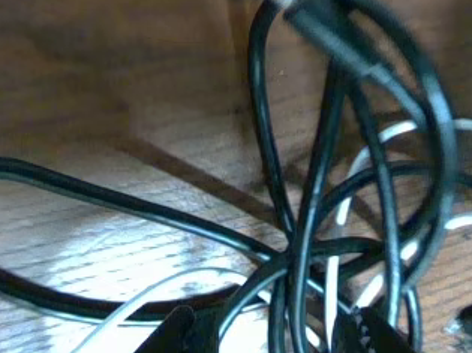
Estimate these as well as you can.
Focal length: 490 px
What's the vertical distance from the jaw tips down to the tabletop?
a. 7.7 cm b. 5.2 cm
b
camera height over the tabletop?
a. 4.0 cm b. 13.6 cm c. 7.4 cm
b
